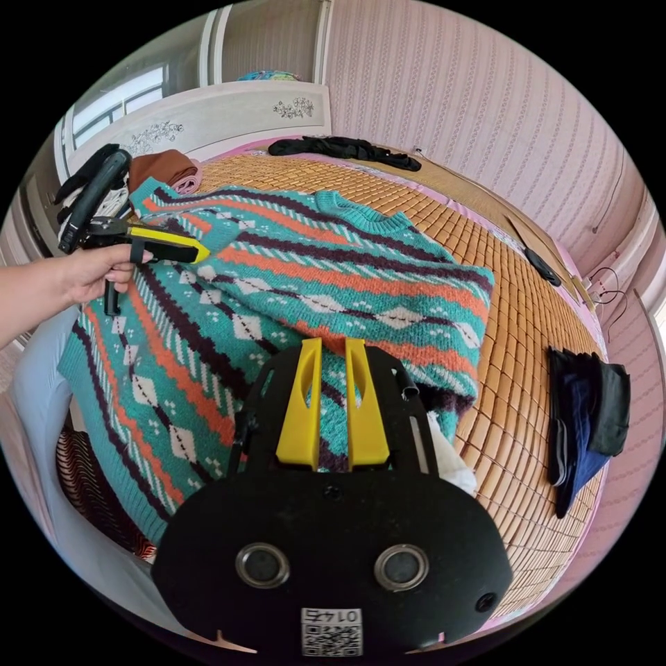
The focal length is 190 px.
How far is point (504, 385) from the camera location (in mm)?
184

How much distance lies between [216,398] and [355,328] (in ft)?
0.473

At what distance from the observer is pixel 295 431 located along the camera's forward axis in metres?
0.066

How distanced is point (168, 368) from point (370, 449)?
0.205m

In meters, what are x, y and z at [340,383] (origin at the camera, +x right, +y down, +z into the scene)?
(0.007, 0.037, 0.163)

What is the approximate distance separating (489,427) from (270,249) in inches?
13.76

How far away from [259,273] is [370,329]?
0.488ft

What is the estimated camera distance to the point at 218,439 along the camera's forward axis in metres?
0.137

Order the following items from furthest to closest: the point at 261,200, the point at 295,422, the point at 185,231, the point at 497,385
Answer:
the point at 261,200
the point at 185,231
the point at 497,385
the point at 295,422

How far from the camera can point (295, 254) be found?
0.241 metres

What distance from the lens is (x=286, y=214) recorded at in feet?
1.027

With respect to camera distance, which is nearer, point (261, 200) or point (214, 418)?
point (214, 418)

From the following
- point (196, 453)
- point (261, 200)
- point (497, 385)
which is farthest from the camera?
point (261, 200)

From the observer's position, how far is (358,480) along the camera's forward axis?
47 mm

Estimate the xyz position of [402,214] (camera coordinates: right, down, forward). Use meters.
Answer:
(0.127, -0.226, 0.296)

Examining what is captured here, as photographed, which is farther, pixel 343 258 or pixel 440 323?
pixel 343 258

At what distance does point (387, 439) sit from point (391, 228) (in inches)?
13.09

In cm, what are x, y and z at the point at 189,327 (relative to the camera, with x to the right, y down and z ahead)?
(-15.7, -1.3, 18.0)

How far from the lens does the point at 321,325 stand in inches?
6.99

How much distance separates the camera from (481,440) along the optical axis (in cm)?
15.1

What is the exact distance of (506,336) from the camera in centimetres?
22.0

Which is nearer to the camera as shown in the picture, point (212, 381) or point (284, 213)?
point (212, 381)

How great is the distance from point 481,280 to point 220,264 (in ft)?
1.085
